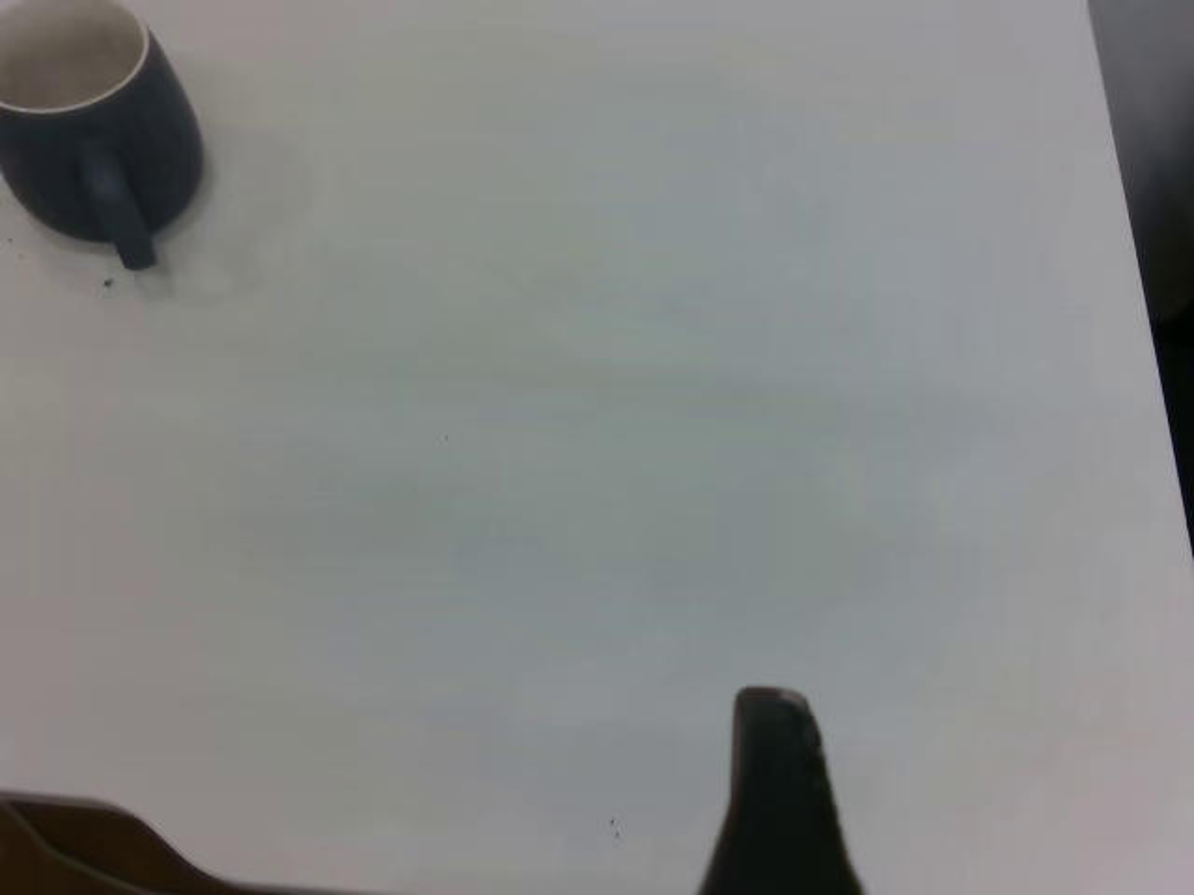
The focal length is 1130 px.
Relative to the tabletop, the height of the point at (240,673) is 0.0 centimeters.
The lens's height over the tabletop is 46.0 centimeters.
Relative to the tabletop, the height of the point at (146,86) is 7.4 centimeters.
